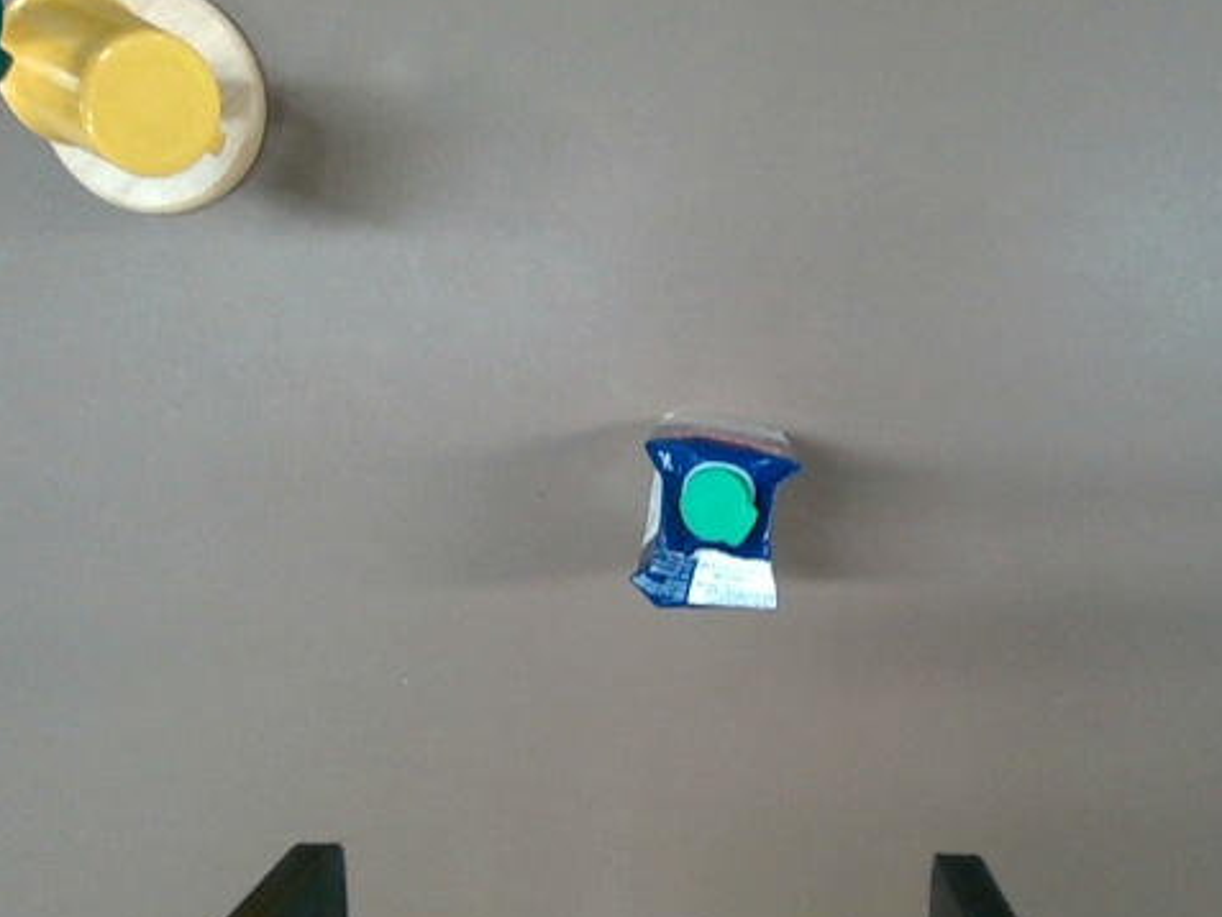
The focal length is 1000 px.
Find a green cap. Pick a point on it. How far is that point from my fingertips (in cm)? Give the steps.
Where the fingertips would meet: pixel (639, 908), depth ≈ 16.4 cm
Green cap: pixel (721, 495), depth ≈ 42.7 cm
Ahead = object depth - fingertip depth = 42.7 - 16.4 = 26.3 cm
Right of the fingertips ≈ 1.8 cm
Down from the fingertips ≈ -7.9 cm
Total distance = √(ahead² + right² + down²) = √(26.3² + 1.8² + (-7.9)²) = 27.5 cm
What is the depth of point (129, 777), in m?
0.673
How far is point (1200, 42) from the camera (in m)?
0.581
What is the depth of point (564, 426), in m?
0.627
